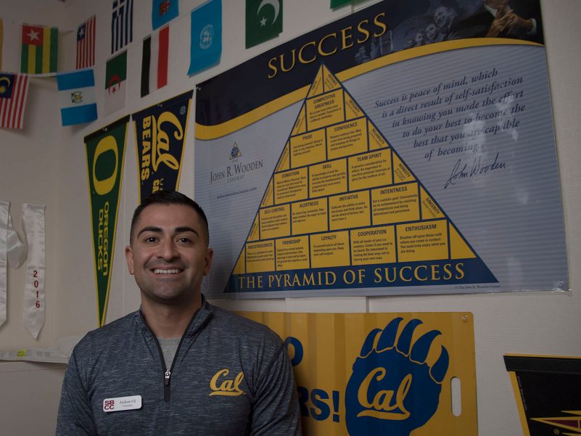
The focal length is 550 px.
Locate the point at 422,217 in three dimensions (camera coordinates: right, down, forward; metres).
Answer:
(0.33, 0.00, 1.40)

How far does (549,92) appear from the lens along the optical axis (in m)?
1.22

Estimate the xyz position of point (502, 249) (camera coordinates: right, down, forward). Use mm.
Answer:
(483, 71, 1258)

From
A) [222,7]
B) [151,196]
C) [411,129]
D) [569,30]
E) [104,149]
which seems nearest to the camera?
[569,30]

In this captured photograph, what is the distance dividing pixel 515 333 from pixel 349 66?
2.83 ft

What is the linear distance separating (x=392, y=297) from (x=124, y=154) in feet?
5.20

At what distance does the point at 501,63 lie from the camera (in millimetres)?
1297

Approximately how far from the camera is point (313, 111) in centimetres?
169

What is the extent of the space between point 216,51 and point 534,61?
3.98ft

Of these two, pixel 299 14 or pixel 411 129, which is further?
pixel 299 14

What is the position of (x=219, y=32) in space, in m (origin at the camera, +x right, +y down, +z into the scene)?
(-0.27, -0.70, 2.08)

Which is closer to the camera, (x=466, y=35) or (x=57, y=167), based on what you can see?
(x=466, y=35)

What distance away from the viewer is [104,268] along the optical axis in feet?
8.63

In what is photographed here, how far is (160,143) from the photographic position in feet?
7.57

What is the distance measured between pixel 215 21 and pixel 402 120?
3.29 feet

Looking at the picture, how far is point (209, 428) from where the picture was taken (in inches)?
55.9

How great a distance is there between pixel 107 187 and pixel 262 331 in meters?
1.41

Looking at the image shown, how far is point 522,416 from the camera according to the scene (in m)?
1.20

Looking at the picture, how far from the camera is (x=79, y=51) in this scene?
309 centimetres

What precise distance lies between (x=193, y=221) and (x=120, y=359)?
0.45m

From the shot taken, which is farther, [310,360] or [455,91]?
[310,360]

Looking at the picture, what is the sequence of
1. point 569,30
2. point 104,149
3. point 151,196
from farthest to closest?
point 104,149, point 151,196, point 569,30

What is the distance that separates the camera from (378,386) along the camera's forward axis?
56.9 inches
